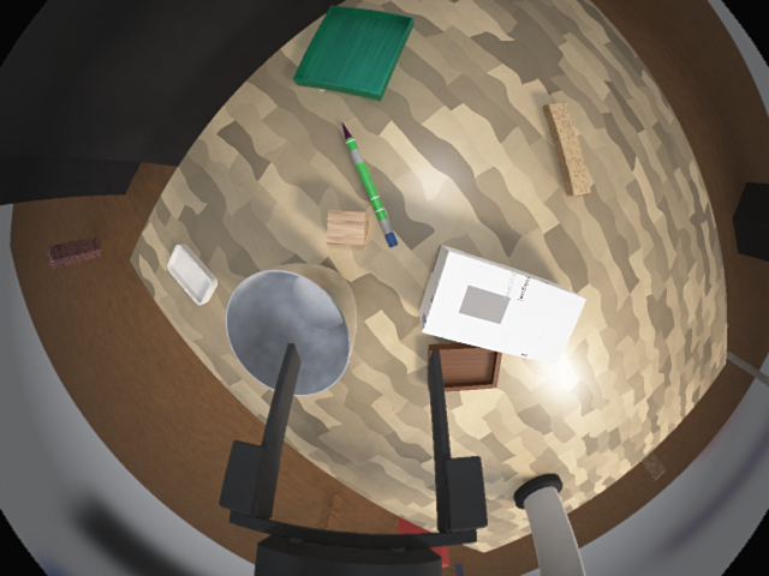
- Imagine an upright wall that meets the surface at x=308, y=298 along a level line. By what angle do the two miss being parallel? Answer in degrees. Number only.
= 90
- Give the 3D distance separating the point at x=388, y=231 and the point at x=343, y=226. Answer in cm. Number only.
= 4.5
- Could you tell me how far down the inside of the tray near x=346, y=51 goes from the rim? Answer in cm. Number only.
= 1.4
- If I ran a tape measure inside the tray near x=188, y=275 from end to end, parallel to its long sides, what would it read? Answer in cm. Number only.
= 6.7
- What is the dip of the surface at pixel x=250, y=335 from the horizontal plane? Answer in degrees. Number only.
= 85
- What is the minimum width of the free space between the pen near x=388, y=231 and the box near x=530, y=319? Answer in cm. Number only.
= 3.8
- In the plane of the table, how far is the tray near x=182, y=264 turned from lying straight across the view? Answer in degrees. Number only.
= 43
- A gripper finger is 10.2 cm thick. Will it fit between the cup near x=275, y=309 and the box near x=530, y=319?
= No
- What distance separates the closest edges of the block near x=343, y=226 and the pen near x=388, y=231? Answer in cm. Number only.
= 0.5
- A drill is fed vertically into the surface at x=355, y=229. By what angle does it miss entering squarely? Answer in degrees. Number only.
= 0
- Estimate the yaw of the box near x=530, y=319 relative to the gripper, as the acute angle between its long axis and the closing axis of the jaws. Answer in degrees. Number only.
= 13
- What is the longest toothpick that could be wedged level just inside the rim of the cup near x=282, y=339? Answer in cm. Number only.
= 9.6
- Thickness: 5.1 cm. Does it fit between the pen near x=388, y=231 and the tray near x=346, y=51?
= No
